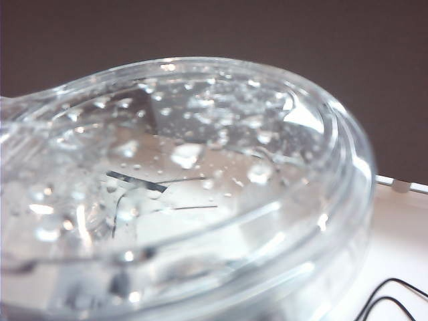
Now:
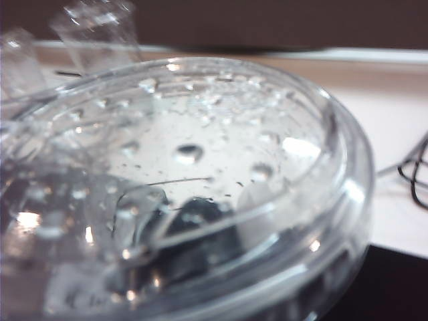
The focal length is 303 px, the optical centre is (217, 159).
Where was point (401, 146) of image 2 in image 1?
[344, 306]
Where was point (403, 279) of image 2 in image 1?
out of view
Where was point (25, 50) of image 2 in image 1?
out of view
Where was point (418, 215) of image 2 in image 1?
out of view
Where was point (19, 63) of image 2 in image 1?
out of view
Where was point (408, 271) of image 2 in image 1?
out of view
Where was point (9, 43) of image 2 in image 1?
out of view
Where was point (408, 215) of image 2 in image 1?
out of view
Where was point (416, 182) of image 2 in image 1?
out of view
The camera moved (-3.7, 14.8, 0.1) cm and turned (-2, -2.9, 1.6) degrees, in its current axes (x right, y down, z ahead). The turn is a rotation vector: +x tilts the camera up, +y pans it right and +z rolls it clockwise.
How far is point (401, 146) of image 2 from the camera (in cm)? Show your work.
Match in image 1: (344, 306)
Lens distortion: small
With the camera's turn undone = (344, 306) rotated by (2, 2.9, -1.6) degrees = (364, 293)
Parallax in y = 293 − 146 = 147 px
Pixels from centre = 293 − 159 = 134 px
Depth = (focal length × move down − pixels from centre × move ahead) / parallax = (303 × 14.8 − 134 × 0.1) / 147 = (4484.4 − 13.4) / 147 = 4471 / 147 = 30.4 cm
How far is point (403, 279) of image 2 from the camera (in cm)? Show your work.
Match in image 1: out of view, so can't triangulate
Depth by eye ≈ 20.1 cm
